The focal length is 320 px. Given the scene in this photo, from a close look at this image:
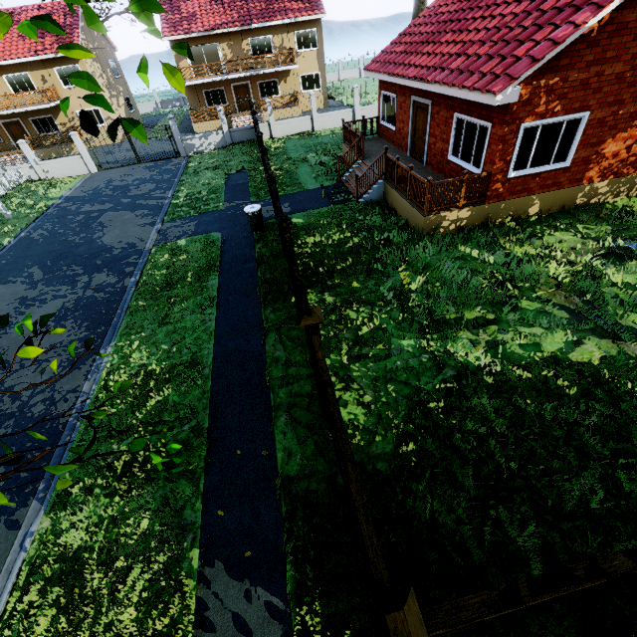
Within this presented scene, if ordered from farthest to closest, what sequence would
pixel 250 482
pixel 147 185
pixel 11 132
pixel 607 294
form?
pixel 11 132
pixel 147 185
pixel 607 294
pixel 250 482

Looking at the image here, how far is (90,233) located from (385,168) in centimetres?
1312

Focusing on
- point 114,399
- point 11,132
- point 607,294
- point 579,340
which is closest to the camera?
point 579,340

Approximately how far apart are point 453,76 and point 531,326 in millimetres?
7677

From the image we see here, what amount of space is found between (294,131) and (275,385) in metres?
22.7

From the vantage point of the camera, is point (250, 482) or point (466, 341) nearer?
point (250, 482)

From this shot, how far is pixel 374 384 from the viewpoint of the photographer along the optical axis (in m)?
6.32

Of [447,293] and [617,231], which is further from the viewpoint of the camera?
[617,231]

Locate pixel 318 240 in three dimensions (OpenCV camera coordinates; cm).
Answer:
(-2, -269, 1098)

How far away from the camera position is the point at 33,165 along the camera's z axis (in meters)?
21.6

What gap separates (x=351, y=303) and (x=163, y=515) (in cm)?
582

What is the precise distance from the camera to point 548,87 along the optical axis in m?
8.07

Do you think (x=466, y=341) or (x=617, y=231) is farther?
(x=617, y=231)

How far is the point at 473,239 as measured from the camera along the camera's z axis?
9.64m

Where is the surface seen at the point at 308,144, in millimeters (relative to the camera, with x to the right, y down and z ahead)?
(-672, -11170, 20484)

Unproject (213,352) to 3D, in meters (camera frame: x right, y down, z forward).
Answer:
(-2.51, 0.82, 7.62)

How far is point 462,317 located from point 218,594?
22.3 ft

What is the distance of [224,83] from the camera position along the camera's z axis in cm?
2891

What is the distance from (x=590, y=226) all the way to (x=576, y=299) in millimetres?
3913

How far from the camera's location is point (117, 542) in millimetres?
4879

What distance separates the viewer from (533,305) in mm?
7461

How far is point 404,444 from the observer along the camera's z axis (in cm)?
536

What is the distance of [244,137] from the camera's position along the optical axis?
76.1 feet
